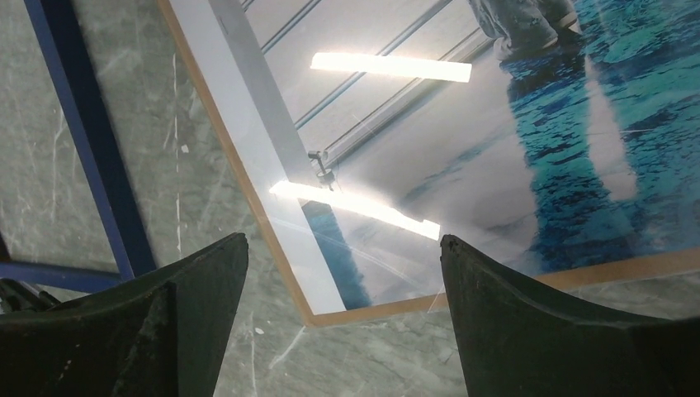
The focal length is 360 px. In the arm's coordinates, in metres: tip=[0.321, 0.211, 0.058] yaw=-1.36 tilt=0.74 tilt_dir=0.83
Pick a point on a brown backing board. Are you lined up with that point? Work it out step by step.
Brown backing board: at (667, 264)
Where the gripper would land if it went straight down: (385, 212)
Error right in the image ≈ 0.117 m
Error up in the image ≈ -0.004 m
Image right, in the arm's axes = (cos(yaw), sin(yaw)) = (cos(-1.36), sin(-1.36)) = (0.209, -0.978)
Image up, in the arm's axes = (-sin(yaw), cos(yaw)) = (0.978, 0.209)
Move = error right · image right + error up · image up = 0.117 · (0.209, -0.978) + (-0.004) · (0.978, 0.209) = (0.021, -0.115) m
Target = tip + move = (0.321, 0.211) + (0.021, -0.115) = (0.342, 0.096) m
Length of the move = √(0.021² + (-0.115)²) = 0.117 m
Lined up (within 0.02 m)? 0.117 ≥ 0.02, so no
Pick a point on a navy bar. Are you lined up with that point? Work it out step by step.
Navy bar: at (137, 255)
Where the gripper would land if it went straight down: (385, 212)
Error right in the image ≈ -0.217 m
Error up in the image ≈ -0.069 m
Image right, in the arm's axes = (cos(yaw), sin(yaw)) = (cos(-1.36), sin(-1.36)) = (0.209, -0.978)
Image up, in the arm's axes = (-sin(yaw), cos(yaw)) = (0.978, 0.209)
Move = error right · image right + error up · image up = -0.217 · (0.209, -0.978) + (-0.069) · (0.978, 0.209) = (-0.113, 0.198) m
Target = tip + move = (0.321, 0.211) + (-0.113, 0.198) = (0.208, 0.409) m
Length of the move = √((-0.113)² + 0.198²) = 0.228 m
Lined up (within 0.02 m)? 0.228 ≥ 0.02, so no
